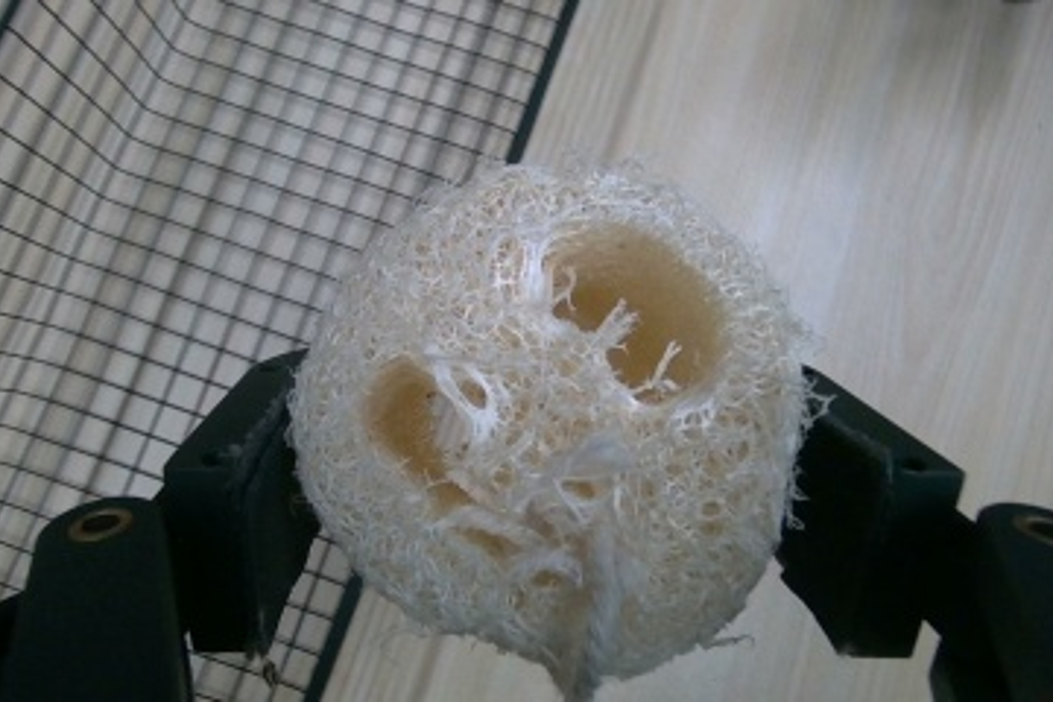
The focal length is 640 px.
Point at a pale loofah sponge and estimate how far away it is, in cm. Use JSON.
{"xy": [551, 399], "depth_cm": 6.8}
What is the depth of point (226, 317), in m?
0.238
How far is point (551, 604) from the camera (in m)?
0.063
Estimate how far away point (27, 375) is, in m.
0.233
